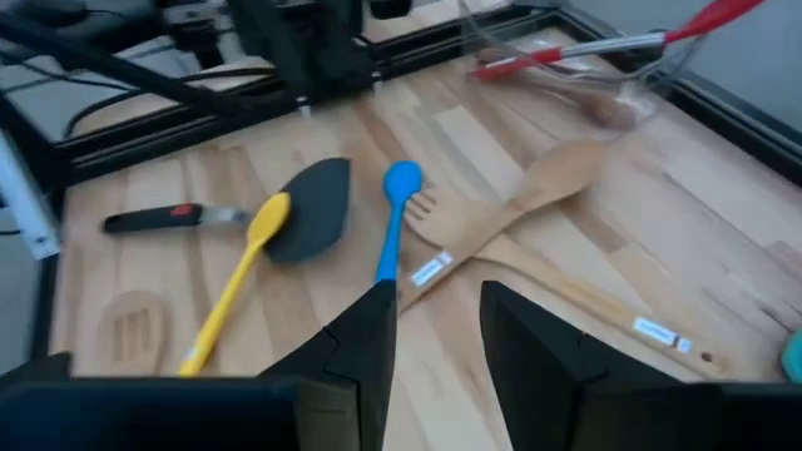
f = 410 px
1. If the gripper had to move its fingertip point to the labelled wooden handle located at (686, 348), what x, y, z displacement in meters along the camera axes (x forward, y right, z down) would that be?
(0.207, 0.212, 0.077)
